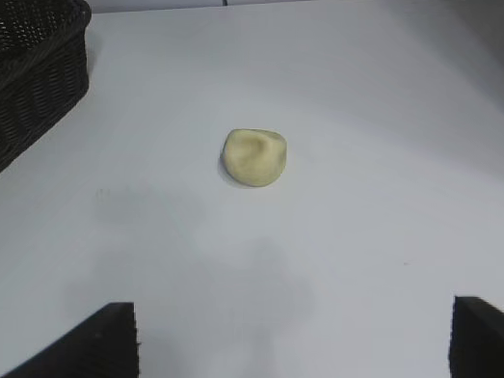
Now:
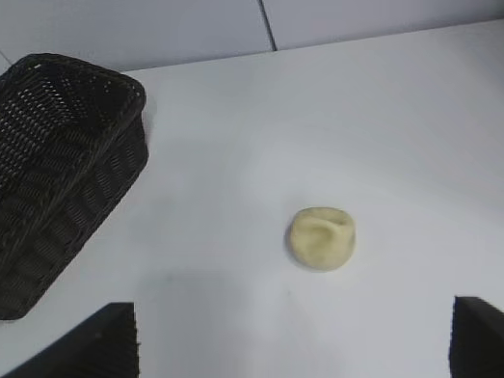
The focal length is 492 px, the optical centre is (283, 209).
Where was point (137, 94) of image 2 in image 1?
[82, 12]
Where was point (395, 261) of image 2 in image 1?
[325, 182]
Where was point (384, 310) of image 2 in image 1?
[311, 221]
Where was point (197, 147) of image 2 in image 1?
[140, 81]
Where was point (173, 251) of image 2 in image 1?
[107, 169]
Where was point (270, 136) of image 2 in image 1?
[214, 76]
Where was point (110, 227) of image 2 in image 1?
[42, 146]
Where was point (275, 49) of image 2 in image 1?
[225, 4]
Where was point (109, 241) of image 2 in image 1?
[40, 159]
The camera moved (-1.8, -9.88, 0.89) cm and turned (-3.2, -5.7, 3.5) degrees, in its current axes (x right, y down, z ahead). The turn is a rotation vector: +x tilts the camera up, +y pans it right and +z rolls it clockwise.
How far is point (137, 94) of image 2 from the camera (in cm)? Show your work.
Same point in image 1: (82, 12)
Lens distortion: small
With the camera's turn undone = (82, 12) rotated by (3.2, 5.7, -3.5) degrees = (121, -2)
Disparity in y = -2 − 94 = -96 px
Pixels from centre = -2 − 209 = -211 px
Depth = (focal length × move down − pixels from centre × move ahead) ÷ disparity = (492 × (-9.88) − (-211) × 0.89) ÷ (-96) = (-4860.96 − (-187.79)) ÷ (-96) = -4673.17 ÷ (-96) = 48.7 cm
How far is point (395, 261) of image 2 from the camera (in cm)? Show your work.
Same point in image 1: (325, 182)
Lens distortion: small
With the camera's turn undone = (325, 182) rotated by (3.2, 5.7, -3.5) degrees = (373, 150)
Disparity in y = 150 − 261 = -111 px
Pixels from centre = 150 − 209 = -59 px
Depth = (focal length × move down − pixels from centre × move ahead) ÷ disparity = (492 × (-9.88) − (-59) × 0.89) ÷ (-111) = (-4860.96 − (-52.51)) ÷ (-111) = -4808.45 ÷ (-111) = 43.3 cm
